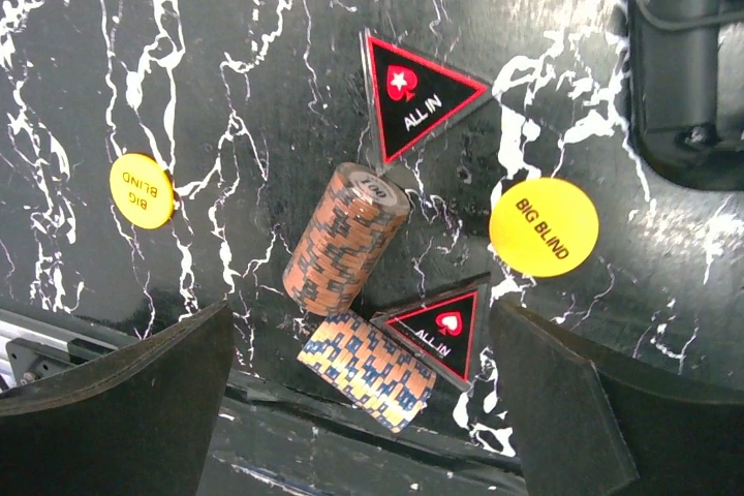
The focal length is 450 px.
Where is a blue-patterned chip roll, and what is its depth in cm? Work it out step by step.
Position in the image: (369, 370)
Edges: (316, 328), (422, 408)
Size in pixels = √((422 - 316)² + (408 - 328)²) = 133 px
Real size ≈ 6.8 cm
Distance = focal length × real size / size in pixels = 450 × 6.8 / 133 = 23.0 cm
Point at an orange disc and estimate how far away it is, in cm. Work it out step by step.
Position in the image: (543, 226)
Edges: (489, 227), (598, 227)
Size in pixels = 598 - 489 = 109 px
Real size ≈ 4.8 cm
Distance = focal length × real size / size in pixels = 450 × 4.8 / 109 = 19.8 cm
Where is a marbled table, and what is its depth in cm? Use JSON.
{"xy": [53, 93], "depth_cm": 28.8}
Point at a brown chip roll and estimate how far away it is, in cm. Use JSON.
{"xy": [345, 241], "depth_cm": 20.6}
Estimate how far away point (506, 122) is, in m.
0.201
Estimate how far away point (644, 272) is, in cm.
20.3
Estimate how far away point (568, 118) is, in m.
0.192
